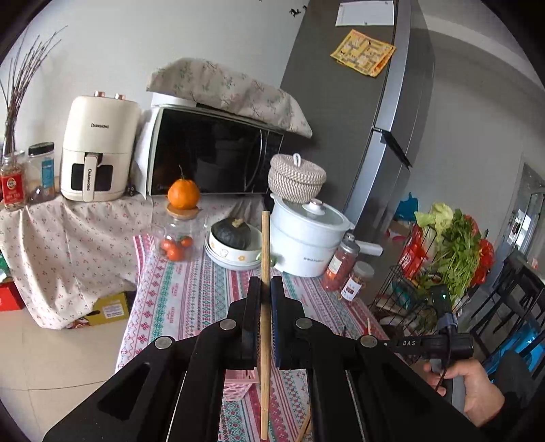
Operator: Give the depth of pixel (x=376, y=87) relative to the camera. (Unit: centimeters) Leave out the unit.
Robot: 59.2
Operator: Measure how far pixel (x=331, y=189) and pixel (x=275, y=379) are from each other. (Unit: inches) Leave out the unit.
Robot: 28.8
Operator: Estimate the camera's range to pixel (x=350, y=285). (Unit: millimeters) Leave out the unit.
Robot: 513
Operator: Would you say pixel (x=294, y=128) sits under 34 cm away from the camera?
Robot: No.
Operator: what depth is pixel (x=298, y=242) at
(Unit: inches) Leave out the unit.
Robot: 21.4
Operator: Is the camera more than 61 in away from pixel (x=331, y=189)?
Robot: No.
